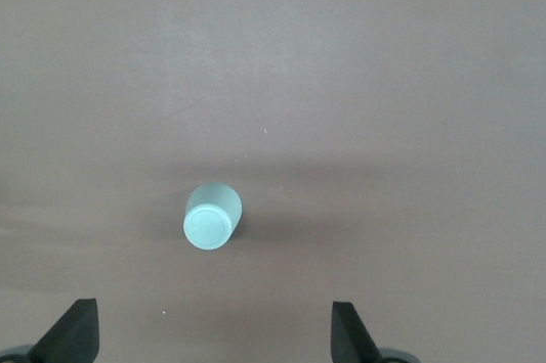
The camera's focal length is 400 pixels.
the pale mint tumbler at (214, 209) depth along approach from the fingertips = 0.294 m
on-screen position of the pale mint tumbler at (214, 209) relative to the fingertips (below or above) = above
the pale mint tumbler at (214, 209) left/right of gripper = left
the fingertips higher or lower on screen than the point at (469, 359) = higher
